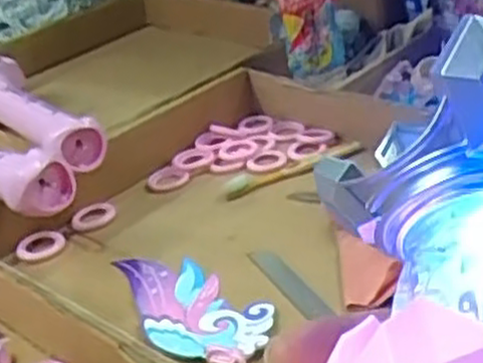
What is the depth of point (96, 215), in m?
0.660
